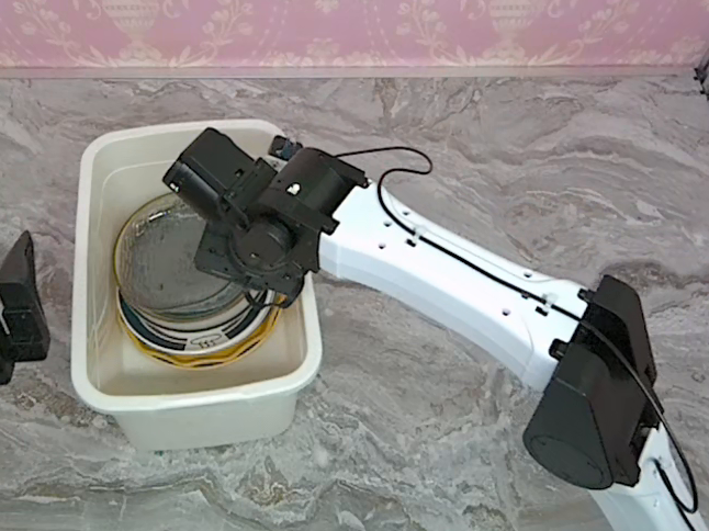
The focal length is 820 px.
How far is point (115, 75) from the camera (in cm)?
126.5
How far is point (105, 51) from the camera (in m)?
1.25
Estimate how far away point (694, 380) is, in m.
0.93
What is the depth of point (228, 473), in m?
0.87
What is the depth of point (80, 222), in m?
0.85
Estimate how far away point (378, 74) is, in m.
1.25
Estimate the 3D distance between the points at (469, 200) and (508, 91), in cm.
22.5
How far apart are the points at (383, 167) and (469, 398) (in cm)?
33.2
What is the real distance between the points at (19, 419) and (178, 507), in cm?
20.5
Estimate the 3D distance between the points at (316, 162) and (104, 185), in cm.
40.2
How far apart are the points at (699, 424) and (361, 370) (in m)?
0.37
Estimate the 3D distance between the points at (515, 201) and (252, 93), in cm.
40.8
